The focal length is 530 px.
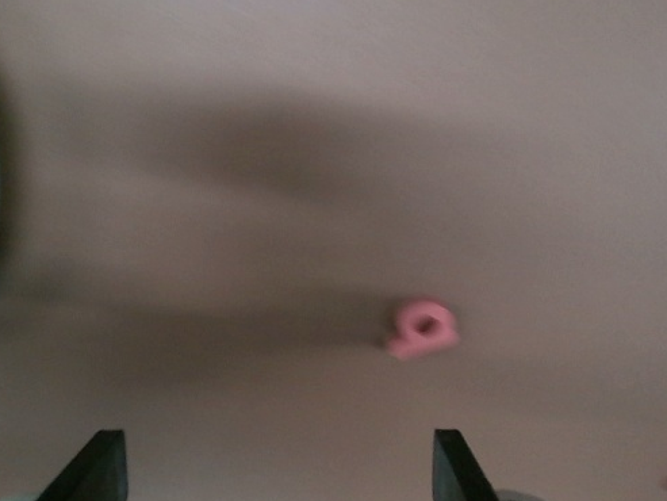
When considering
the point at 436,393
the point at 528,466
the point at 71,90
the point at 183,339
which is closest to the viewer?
the point at 71,90

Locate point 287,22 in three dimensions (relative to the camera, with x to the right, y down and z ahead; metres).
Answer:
(-0.018, -0.091, 0.207)

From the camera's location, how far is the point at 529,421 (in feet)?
0.966

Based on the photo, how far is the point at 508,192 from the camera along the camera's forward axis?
24.4 cm

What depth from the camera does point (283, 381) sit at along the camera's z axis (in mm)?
267

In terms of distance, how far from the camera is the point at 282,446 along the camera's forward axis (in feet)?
0.928

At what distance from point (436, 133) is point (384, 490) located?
20.3 centimetres

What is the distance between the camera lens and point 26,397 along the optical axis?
255 millimetres

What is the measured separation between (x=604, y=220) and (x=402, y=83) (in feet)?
0.392

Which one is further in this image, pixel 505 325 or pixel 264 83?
pixel 505 325

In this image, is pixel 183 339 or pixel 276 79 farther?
pixel 183 339

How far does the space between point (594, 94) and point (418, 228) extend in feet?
0.314

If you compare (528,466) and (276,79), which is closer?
(276,79)

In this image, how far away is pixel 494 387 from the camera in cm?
28.3

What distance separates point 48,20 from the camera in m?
0.196

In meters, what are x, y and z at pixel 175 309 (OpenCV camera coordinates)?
(-0.075, 0.028, 0.247)

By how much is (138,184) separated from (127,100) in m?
0.035

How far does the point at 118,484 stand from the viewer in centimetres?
14.3

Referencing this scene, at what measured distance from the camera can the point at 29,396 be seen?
25.5 centimetres

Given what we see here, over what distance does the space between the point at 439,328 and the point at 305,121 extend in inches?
4.64

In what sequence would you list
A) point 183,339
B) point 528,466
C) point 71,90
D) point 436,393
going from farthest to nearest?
1. point 528,466
2. point 436,393
3. point 183,339
4. point 71,90

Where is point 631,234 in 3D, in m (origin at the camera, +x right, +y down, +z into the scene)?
(0.144, -0.008, 0.258)

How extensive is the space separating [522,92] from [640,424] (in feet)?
0.673
